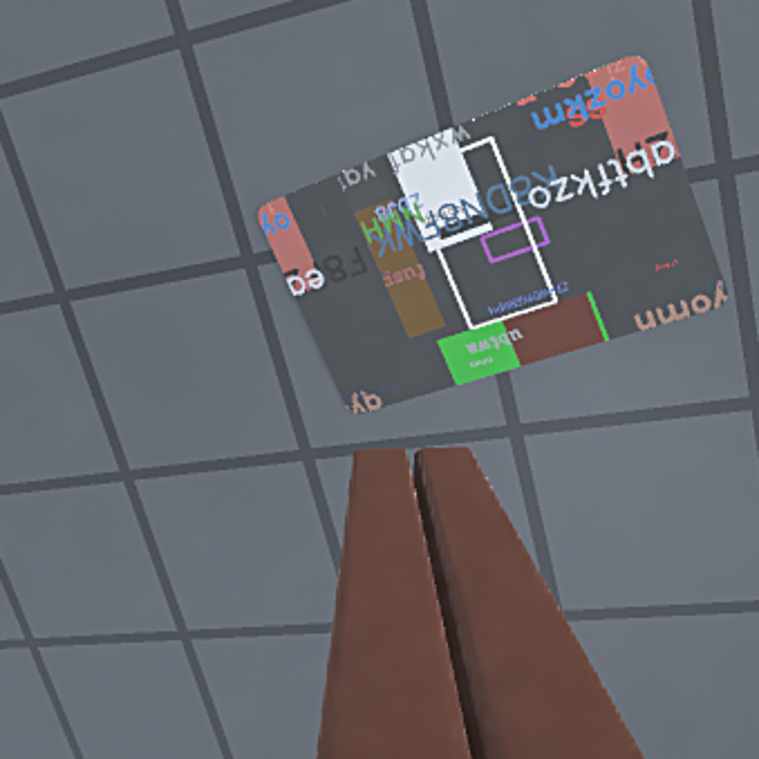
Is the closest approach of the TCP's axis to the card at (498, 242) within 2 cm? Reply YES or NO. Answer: NO.
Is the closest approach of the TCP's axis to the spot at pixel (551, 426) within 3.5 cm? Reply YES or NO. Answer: NO.
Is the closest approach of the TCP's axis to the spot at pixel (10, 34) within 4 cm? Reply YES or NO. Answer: NO.
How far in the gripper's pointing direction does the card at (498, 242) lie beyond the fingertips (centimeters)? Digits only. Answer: 9.9
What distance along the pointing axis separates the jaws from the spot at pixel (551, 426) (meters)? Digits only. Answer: 0.090
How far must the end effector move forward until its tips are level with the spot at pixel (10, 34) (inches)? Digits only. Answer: 5.3
